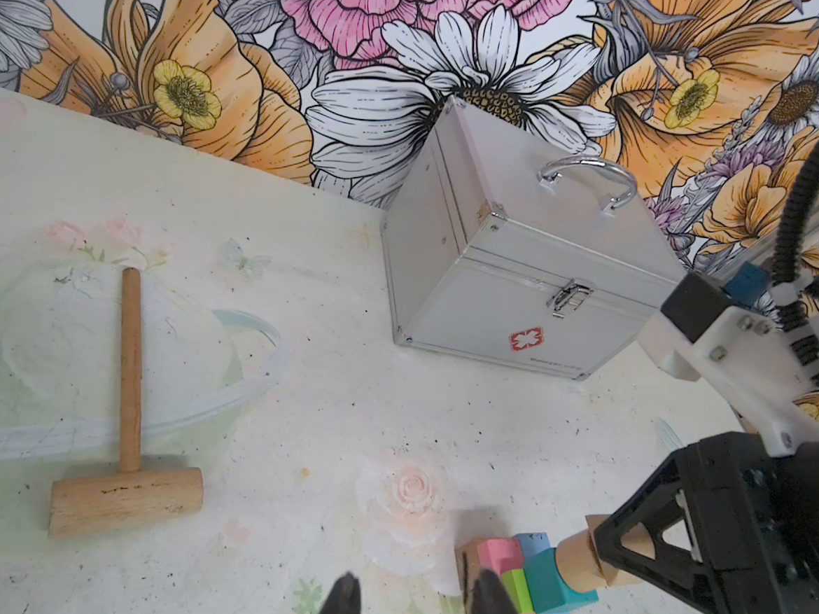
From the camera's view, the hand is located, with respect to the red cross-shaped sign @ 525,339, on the left.
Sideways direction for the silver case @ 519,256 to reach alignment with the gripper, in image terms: left.
